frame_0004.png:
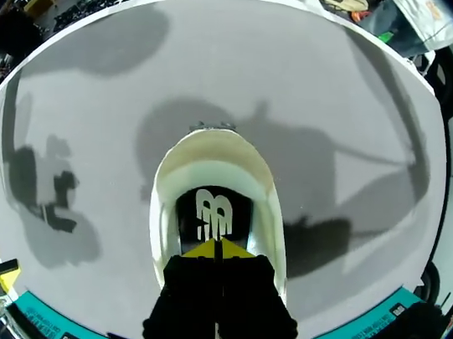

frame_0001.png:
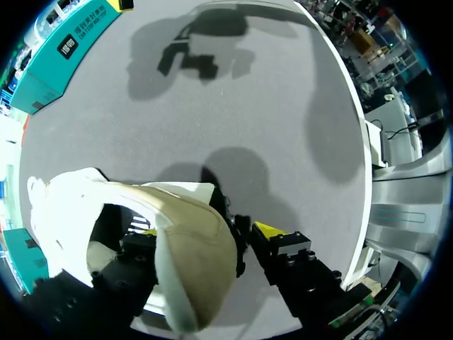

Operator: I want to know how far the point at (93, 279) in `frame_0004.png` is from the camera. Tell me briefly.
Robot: 16.8 cm, roughly.
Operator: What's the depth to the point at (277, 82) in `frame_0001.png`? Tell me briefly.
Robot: It's 17.1 cm away.
